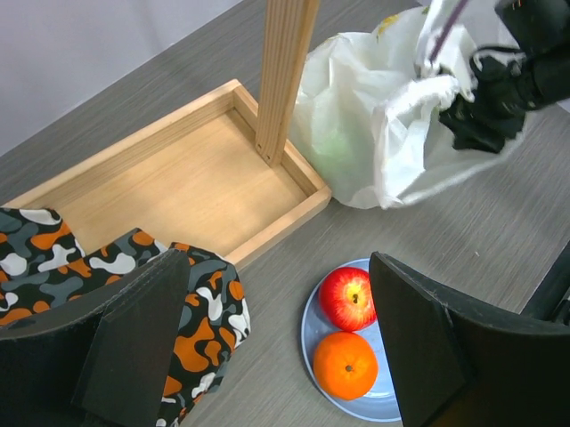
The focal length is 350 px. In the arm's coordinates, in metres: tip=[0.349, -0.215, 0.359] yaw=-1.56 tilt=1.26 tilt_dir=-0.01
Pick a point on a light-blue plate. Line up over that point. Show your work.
Light-blue plate: at (377, 406)
Where the gripper would land: (264, 324)
Error right in the image: about 0.141 m
Error up in the image: about -0.100 m
Image right, in the arm's axes = (cos(yaw), sin(yaw)) = (cos(-1.56), sin(-1.56)) = (0.011, -1.000)
Image up, in the arm's axes = (-sin(yaw), cos(yaw)) = (1.000, 0.011)
Move = error right * image right + error up * image up = 0.141 * (0.011, -1.000) + (-0.100) * (1.000, 0.011) = (-0.098, -0.142) m
New position = tip + move = (0.349, -0.215) + (-0.098, -0.142) = (0.251, -0.357) m
Length of the move = sqrt((-0.098)^2 + (-0.142)^2) = 0.173 m
Lined up already (within 0.02 m)? 0.173 >= 0.02, so no
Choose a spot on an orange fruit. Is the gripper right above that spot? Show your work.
Orange fruit: at (345, 364)
Where the gripper would land: (264, 324)
Error right in the image: about 0.089 m
Error up in the image: about -0.048 m
Image right, in the arm's axes = (cos(yaw), sin(yaw)) = (cos(-1.56), sin(-1.56)) = (0.011, -1.000)
Image up, in the arm's axes = (-sin(yaw), cos(yaw)) = (1.000, 0.011)
Move = error right * image right + error up * image up = 0.089 * (0.011, -1.000) + (-0.048) * (1.000, 0.011) = (-0.047, -0.090) m
New position = tip + move = (0.349, -0.215) + (-0.047, -0.090) = (0.302, -0.305) m
Length of the move = sqrt((-0.047)^2 + (-0.090)^2) = 0.102 m
Lined up (within 0.02 m)? 0.102 >= 0.02, so no
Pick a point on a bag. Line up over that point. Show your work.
Bag: at (390, 119)
Where the gripper would land: (264, 324)
Error right in the image: about 0.117 m
Error up in the image: about 0.175 m
Image right, in the arm's axes = (cos(yaw), sin(yaw)) = (cos(-1.56), sin(-1.56)) = (0.011, -1.000)
Image up, in the arm's axes = (-sin(yaw), cos(yaw)) = (1.000, 0.011)
Move = error right * image right + error up * image up = 0.117 * (0.011, -1.000) + 0.175 * (1.000, 0.011) = (0.176, -0.115) m
New position = tip + move = (0.349, -0.215) + (0.176, -0.115) = (0.525, -0.330) m
Length of the move = sqrt(0.176^2 + (-0.115)^2) = 0.210 m
Lined up already (within 0.02 m)? 0.210 >= 0.02, so no
